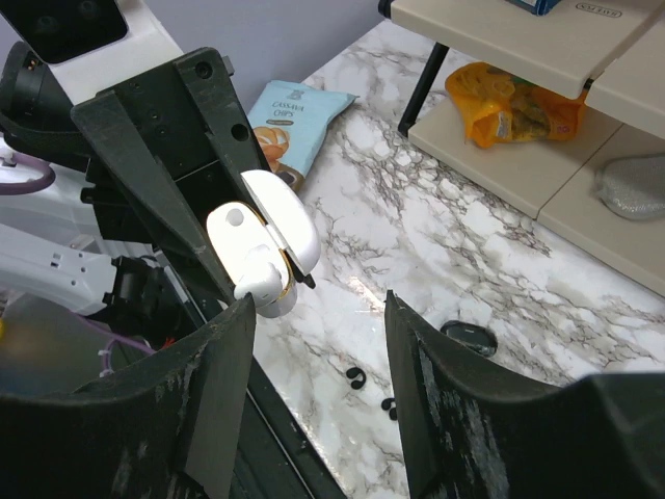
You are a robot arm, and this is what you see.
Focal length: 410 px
The camera sees point (458, 457) at a depth of 62 mm.
As the crow flies, point (367, 55) to the case near (273, 294) is 742 mm.
The distance of point (424, 27) from point (458, 457) is about 475 mm.
The range from the camera to the case near (273, 294) is 153 mm.
